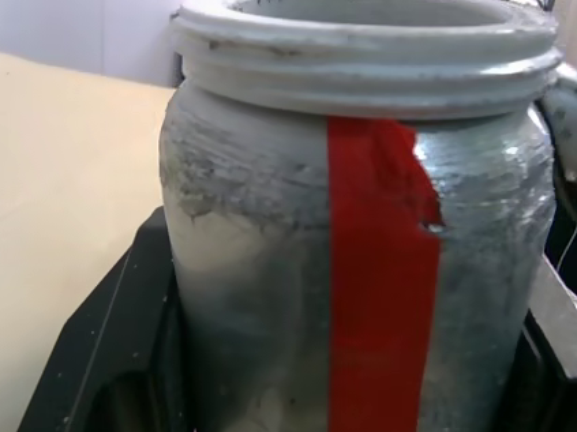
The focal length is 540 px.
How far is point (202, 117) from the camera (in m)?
0.06
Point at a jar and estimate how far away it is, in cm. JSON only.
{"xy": [289, 60], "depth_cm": 5.3}
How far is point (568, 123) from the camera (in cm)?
28.2
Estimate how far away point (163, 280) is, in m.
0.07
